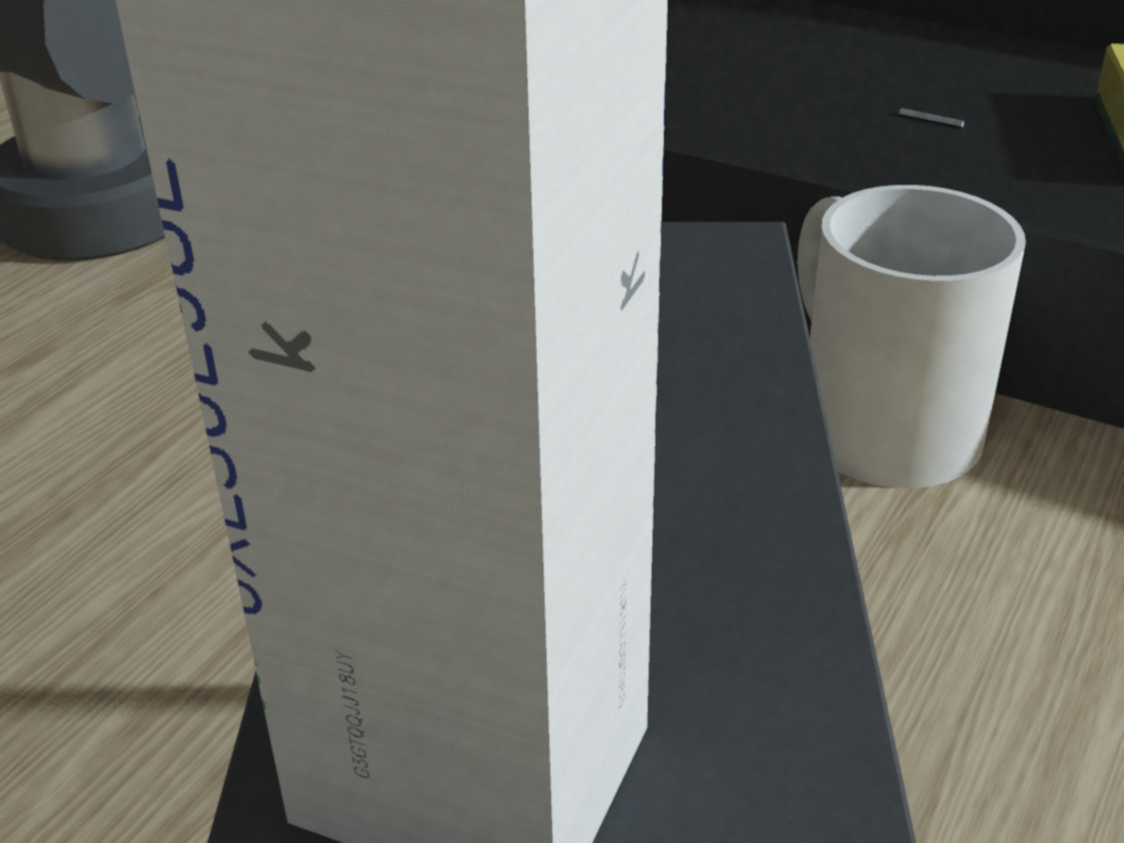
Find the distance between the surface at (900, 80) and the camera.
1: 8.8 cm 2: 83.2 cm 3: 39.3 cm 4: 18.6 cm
2
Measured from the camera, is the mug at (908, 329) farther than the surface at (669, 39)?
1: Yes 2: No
2
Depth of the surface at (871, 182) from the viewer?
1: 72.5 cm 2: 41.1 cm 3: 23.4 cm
1
